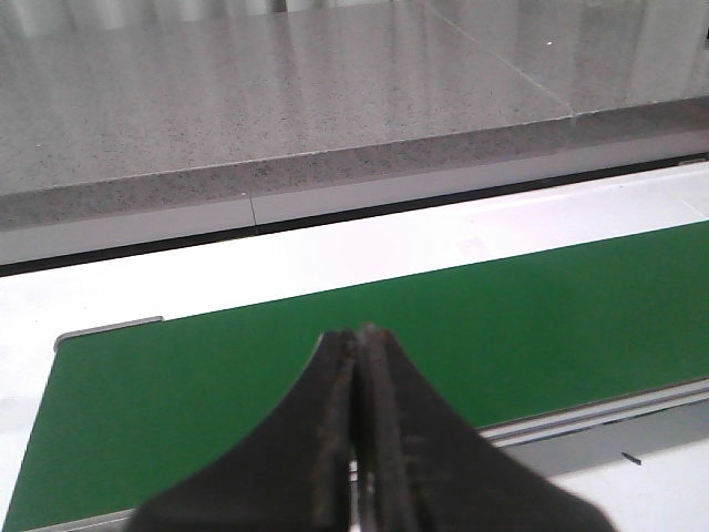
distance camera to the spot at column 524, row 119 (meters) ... 0.634
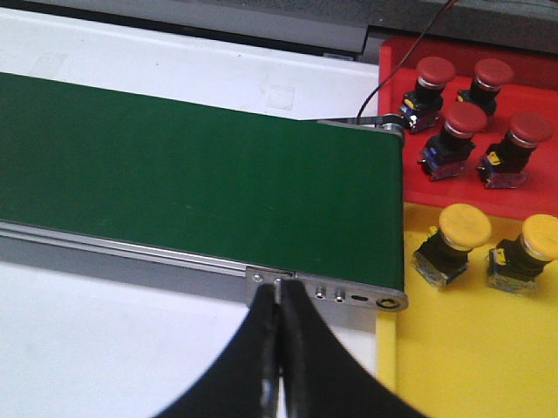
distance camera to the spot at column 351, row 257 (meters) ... 0.305
